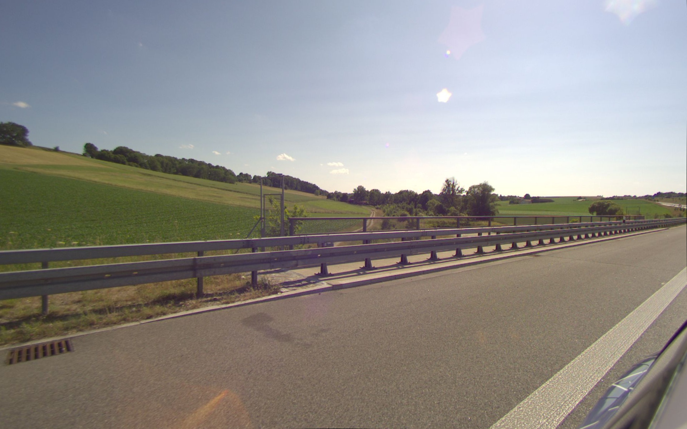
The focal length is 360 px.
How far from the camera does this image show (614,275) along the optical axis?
27.6 ft

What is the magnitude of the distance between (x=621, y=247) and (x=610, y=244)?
1.42m

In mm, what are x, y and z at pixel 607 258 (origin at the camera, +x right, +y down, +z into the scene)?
(8642, 1497, 11419)

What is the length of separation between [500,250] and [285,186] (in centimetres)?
826

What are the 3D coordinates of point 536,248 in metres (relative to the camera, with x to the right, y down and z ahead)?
(7.56, 1.41, 13.58)

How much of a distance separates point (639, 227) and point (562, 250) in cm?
2090

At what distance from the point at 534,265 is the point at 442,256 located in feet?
8.11

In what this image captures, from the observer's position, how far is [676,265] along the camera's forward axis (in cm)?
988

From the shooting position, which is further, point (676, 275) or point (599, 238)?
point (599, 238)

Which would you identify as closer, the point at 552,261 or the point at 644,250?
the point at 552,261

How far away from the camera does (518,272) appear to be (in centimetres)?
870

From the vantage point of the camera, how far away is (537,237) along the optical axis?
14015 millimetres

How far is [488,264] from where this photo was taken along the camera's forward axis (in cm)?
1019

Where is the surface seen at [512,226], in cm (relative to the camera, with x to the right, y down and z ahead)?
(643, 59, 1315)

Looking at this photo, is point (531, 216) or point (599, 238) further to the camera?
point (599, 238)

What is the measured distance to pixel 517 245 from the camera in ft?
44.6

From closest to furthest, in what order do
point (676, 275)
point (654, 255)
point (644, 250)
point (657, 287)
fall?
point (657, 287) → point (676, 275) → point (654, 255) → point (644, 250)

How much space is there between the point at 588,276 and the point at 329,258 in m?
6.05

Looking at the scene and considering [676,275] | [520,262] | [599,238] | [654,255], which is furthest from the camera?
[599,238]

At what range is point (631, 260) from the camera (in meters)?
11.0

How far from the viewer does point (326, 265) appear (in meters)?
8.22

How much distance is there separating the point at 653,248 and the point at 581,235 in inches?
157

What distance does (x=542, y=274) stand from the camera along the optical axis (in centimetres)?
842
